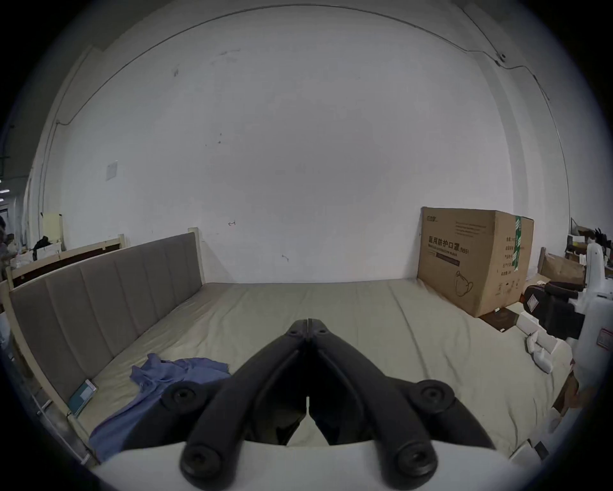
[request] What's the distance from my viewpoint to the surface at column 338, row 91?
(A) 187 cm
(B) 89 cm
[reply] B
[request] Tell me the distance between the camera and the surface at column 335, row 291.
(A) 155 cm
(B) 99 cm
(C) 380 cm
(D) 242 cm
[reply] B
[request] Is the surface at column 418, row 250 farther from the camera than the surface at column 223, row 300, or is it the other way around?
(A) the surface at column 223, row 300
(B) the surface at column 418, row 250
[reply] B
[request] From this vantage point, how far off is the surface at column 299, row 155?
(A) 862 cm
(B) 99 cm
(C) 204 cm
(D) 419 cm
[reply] B
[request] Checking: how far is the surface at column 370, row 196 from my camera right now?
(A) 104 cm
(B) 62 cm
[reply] A
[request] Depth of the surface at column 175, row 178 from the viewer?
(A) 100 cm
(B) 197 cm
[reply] A
